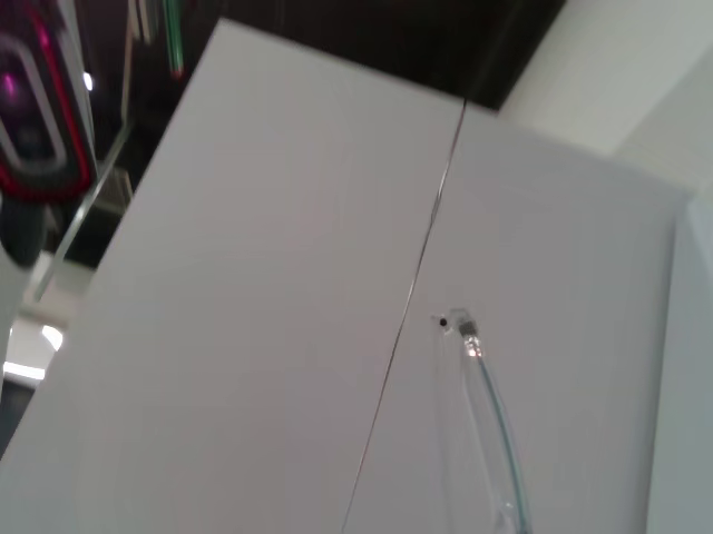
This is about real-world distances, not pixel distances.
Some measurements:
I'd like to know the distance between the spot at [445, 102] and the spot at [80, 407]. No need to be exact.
Around 66 cm, point to point.

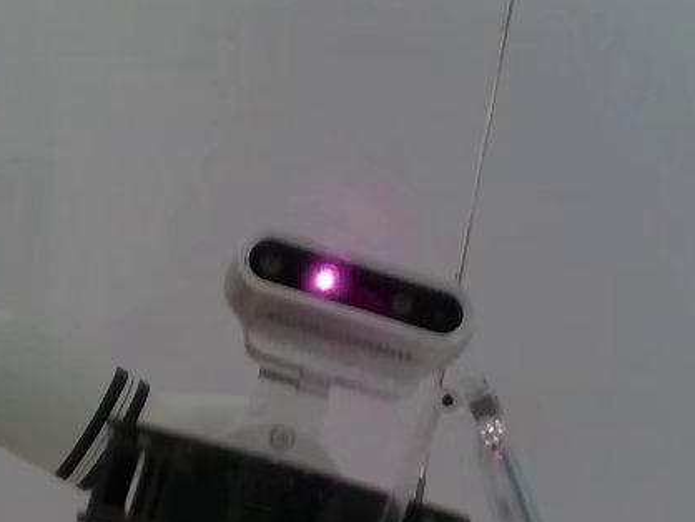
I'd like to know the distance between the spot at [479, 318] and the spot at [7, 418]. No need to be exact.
Around 42 cm, point to point.

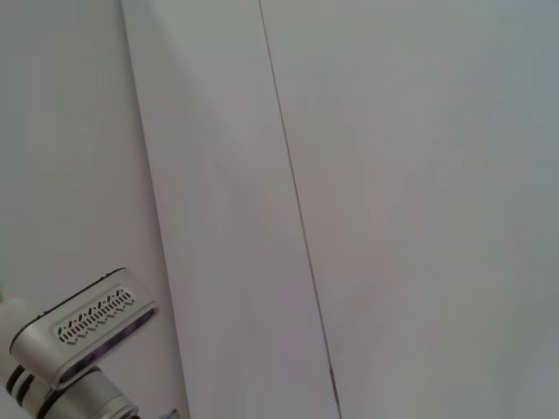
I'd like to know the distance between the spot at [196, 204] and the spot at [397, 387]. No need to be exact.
Around 46 cm, point to point.

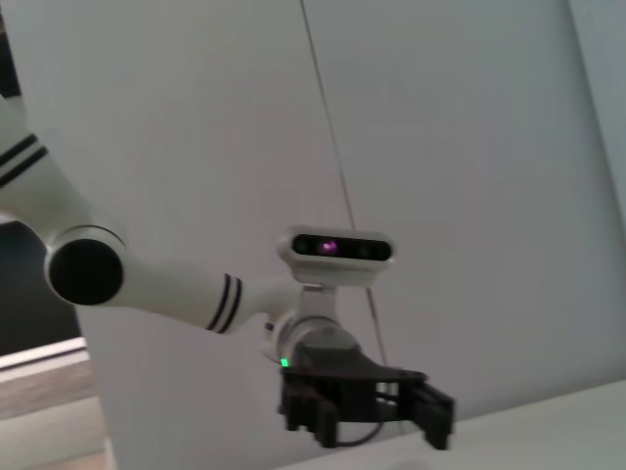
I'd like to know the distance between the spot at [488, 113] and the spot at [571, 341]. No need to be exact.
Around 36 cm, point to point.

